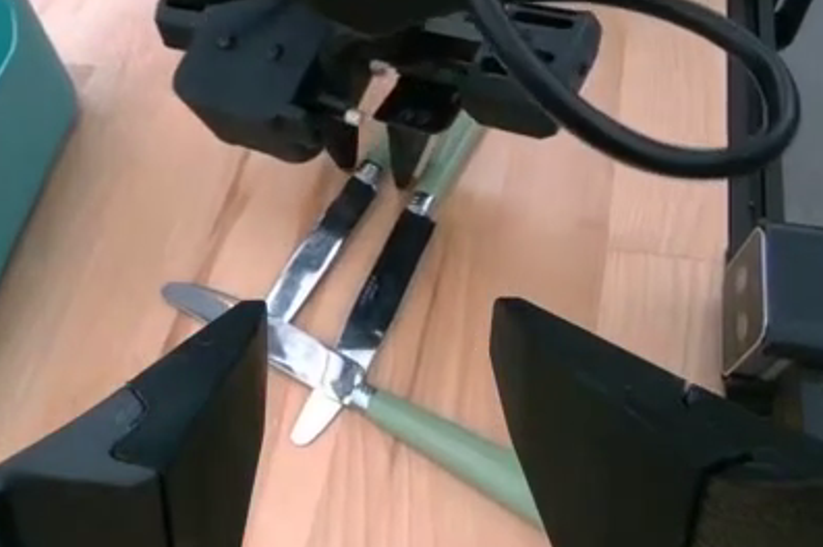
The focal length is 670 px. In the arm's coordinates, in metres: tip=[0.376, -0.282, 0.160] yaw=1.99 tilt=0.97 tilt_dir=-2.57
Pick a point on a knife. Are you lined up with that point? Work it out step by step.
Knife: pixel (477, 458)
Going straight down, the gripper lands at: (444, 527)
Gap right in the image: about 0.016 m
Gap up in the image: about 0.024 m
Image right, in the arm's axes = (cos(yaw), sin(yaw)) = (cos(1.99), sin(1.99)) = (-0.407, 0.913)
Image up, in the arm's axes = (-sin(yaw), cos(yaw)) = (-0.913, -0.407)
Move = gap right * image right + gap up * image up = 0.016 * (-0.407, 0.913) + 0.024 * (-0.913, -0.407) = (-0.028, 0.005) m
Goal = tip + move = (0.376, -0.282) + (-0.028, 0.005) = (0.348, -0.277) m
Length of the move = sqrt((-0.028)^2 + 0.005^2) = 0.028 m
Lined up (within 0.02 m)? 0.028 >= 0.02, so no
